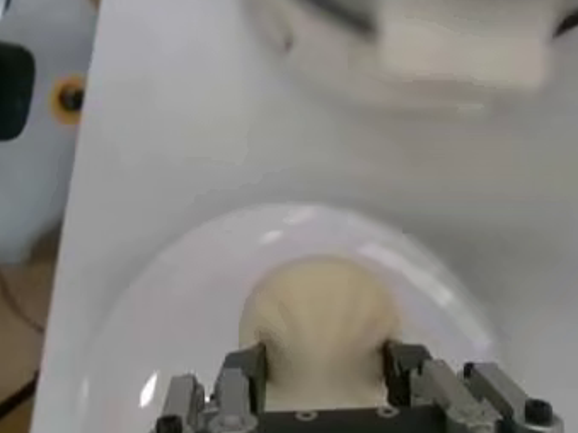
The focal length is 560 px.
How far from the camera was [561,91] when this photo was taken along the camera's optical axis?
0.476 meters

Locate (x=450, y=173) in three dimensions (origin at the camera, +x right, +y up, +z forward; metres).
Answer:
(0.134, 0.036, 0.463)

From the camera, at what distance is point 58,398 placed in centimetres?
42.7

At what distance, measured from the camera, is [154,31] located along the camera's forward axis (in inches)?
18.48

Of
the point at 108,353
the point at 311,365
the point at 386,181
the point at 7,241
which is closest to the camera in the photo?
the point at 311,365

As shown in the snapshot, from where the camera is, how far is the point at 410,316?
1.431 ft

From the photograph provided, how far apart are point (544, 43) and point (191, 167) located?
27.7 cm

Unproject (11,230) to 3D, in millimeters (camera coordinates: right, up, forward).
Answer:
(-480, -25, 974)

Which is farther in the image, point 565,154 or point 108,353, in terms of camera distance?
point 565,154

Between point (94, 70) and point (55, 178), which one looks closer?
point (94, 70)

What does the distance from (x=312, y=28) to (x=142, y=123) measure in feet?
0.572

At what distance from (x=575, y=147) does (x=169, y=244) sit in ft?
1.135

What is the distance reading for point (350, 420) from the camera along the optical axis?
159 mm

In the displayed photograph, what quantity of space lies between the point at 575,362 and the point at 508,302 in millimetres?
72

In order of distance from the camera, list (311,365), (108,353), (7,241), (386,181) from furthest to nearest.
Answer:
1. (7,241)
2. (386,181)
3. (108,353)
4. (311,365)

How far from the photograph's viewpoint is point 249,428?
144mm

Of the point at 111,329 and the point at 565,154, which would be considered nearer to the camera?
the point at 111,329

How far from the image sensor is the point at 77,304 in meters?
0.437

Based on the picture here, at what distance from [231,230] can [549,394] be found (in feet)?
0.935

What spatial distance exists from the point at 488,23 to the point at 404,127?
7.80 inches

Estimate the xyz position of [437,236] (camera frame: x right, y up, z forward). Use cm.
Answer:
(12.1, -1.6, 45.5)

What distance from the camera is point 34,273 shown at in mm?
1183

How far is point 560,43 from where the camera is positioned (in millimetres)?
482
